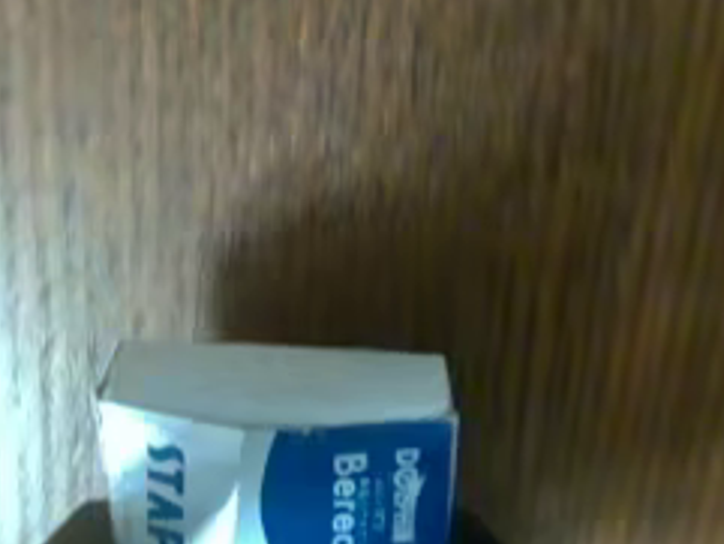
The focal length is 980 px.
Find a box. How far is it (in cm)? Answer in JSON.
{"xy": [277, 449], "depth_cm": 7.6}
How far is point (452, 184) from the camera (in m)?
0.097
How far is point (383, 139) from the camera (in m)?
0.096
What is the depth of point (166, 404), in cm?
7.9
